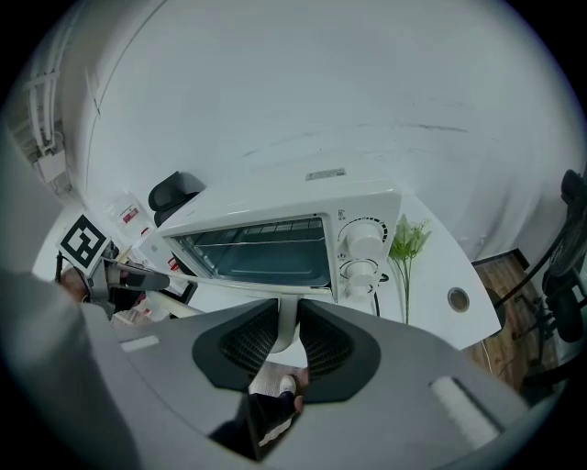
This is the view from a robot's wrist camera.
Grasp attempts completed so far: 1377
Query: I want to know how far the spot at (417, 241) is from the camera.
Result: The depth at the spot at (417, 241) is 27 centimeters.
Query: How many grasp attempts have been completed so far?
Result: 1377 grasp attempts
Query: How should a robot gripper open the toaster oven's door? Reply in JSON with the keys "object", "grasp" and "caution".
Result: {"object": "toaster oven door", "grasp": "hold the handle along the door's edge and swing the door open slowly", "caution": "avoid pressing on the glass or pulling so hard that the oven slides"}
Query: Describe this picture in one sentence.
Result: A gripper with black ribbed fingers is in front of a white toaster oven on a white table, with a green sprig beside the oven and a plain pale wall behind it.
